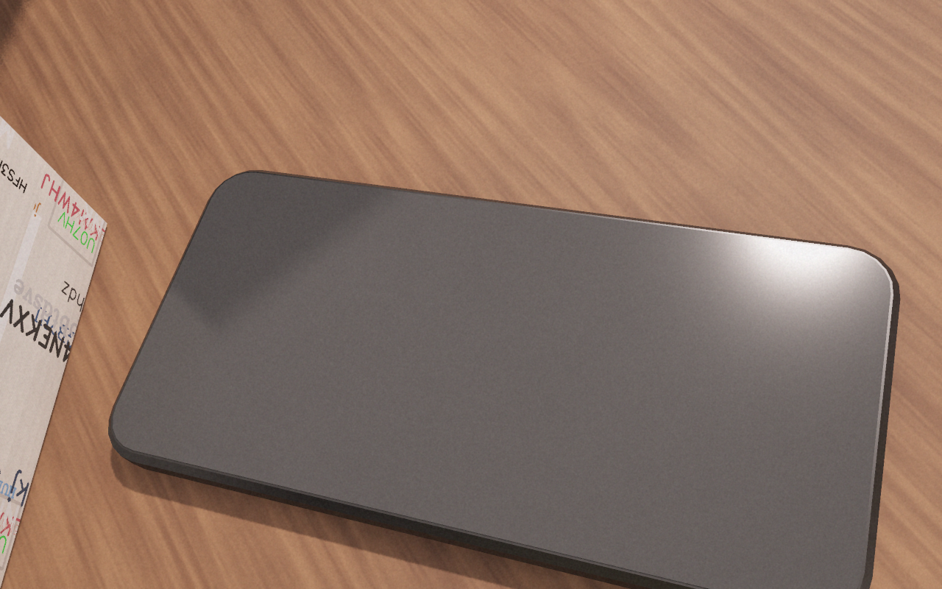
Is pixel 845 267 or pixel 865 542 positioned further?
pixel 845 267

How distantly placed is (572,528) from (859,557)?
0.161 feet

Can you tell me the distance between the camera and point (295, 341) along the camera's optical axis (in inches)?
8.07

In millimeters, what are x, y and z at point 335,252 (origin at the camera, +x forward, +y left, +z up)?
(214, 30, 9)

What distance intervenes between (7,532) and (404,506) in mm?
88

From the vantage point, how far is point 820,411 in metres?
0.175

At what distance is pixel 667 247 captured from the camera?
0.198 m

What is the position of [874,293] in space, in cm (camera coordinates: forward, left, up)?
(18.4, -7.8, 0.0)

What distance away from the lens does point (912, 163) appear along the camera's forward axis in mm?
205

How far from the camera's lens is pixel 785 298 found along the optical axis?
187 mm

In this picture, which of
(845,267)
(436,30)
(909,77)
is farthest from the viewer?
(436,30)

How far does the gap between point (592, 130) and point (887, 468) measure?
9.9 centimetres

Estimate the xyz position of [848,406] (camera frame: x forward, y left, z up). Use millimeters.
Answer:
(175, -69, -20)

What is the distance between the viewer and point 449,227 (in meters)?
0.211

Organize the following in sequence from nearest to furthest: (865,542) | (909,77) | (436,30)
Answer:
(865,542)
(909,77)
(436,30)

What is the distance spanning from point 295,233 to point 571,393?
0.248 ft

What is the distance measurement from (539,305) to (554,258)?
1.1 cm

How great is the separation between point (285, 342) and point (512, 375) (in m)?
0.051

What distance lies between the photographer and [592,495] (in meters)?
0.177

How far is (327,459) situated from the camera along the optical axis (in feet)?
0.625

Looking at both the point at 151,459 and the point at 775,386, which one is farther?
the point at 151,459

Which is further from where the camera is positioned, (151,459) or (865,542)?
(151,459)

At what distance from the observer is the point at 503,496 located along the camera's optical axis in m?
0.180
